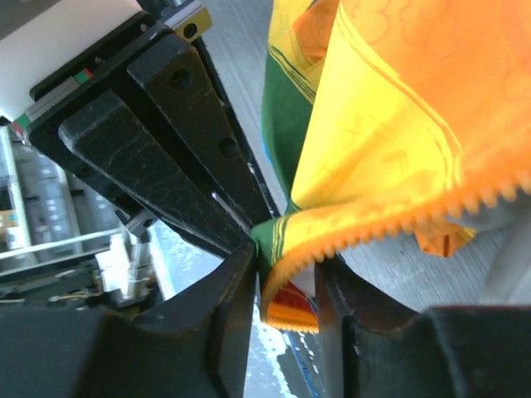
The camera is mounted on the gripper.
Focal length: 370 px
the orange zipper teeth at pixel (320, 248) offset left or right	0.012 metres to the right
